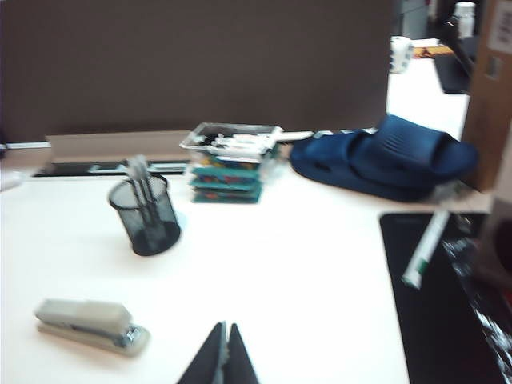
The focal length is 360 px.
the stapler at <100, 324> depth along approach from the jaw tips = 0.213 m
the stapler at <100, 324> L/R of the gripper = left
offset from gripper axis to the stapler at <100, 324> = 0.180 m to the left, then 0.270 m down
